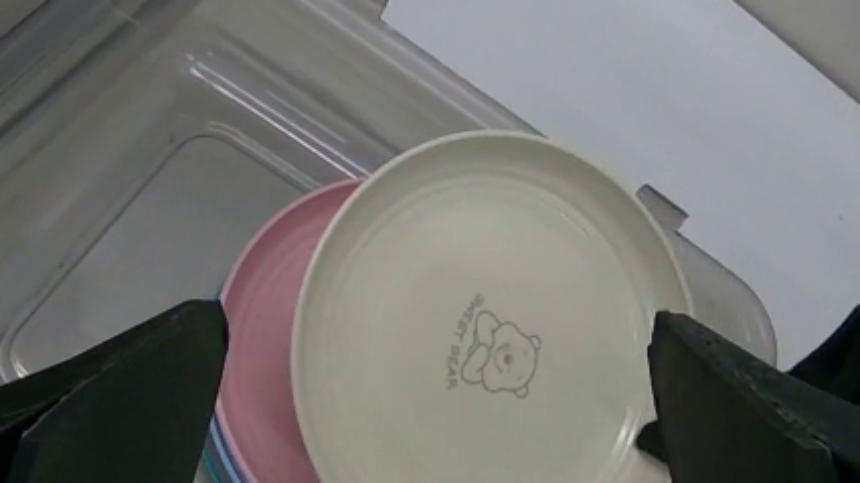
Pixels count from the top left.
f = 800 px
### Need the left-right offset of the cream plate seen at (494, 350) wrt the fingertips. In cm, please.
2.0 cm right.

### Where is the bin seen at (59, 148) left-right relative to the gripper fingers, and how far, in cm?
Best guess: 21.3 cm left.

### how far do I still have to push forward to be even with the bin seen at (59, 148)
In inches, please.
8.8 in in the pointing direction.

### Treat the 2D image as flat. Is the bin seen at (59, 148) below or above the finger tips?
In the 2D image, the bin seen at (59, 148) is above the finger tips.

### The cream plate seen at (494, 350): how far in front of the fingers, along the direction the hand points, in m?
Approximately 0.108 m.

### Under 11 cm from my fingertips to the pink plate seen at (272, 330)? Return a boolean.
False

